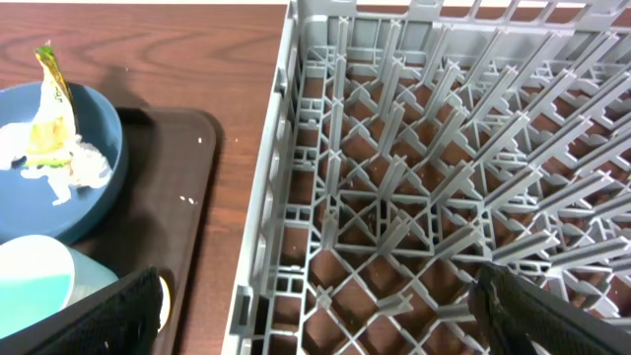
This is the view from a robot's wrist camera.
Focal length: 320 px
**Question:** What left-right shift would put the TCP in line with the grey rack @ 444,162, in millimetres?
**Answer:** Right by 142mm

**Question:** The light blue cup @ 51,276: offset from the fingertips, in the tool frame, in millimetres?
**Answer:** Left by 220mm, down by 117mm, forward by 134mm

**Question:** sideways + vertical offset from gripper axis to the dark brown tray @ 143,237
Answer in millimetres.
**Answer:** Left by 171mm, down by 118mm

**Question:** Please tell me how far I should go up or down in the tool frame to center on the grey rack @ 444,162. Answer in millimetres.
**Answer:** Down by 59mm

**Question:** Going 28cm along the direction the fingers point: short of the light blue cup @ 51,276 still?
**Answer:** Nope

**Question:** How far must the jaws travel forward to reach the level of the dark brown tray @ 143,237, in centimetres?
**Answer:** 19cm

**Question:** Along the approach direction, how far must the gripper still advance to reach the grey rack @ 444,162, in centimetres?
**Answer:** 25cm

